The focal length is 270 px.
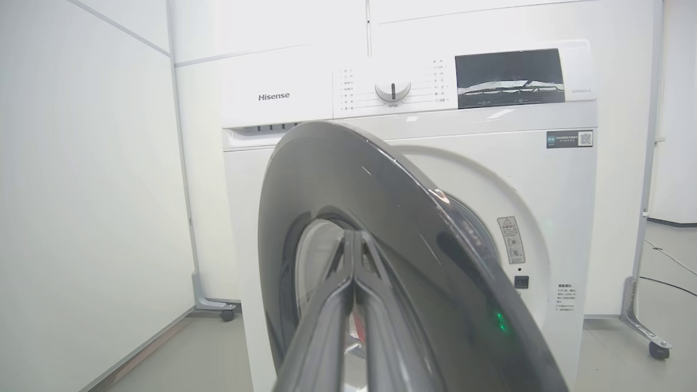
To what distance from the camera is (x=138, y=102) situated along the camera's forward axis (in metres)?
0.97

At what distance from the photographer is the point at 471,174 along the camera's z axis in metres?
0.41

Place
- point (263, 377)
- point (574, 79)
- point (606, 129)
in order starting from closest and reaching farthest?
point (574, 79)
point (263, 377)
point (606, 129)

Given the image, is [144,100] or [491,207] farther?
[144,100]

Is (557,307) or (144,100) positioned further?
(144,100)

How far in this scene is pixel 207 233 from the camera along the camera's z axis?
1277 millimetres

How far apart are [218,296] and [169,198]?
1.787 feet

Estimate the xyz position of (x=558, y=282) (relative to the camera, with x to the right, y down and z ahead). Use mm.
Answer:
(333, 119, 408)

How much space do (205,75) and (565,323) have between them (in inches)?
56.40

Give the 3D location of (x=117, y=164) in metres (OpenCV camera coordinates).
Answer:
(-0.813, -0.153, 0.908)

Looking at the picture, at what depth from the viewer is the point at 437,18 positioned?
3.004 ft

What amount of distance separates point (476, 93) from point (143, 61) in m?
1.20

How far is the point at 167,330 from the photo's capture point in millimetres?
1190

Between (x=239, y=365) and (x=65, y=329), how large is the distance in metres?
0.55

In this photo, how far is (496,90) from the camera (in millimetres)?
358

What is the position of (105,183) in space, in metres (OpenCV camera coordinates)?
(-0.824, -0.082, 0.869)

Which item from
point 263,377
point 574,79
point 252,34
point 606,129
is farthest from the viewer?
point 252,34

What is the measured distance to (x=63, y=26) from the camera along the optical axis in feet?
2.30

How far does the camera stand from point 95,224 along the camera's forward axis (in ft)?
2.76

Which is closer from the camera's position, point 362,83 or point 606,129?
point 362,83

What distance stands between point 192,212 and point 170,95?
1.736ft

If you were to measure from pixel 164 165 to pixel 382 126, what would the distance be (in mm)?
1091

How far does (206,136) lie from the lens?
118.4cm
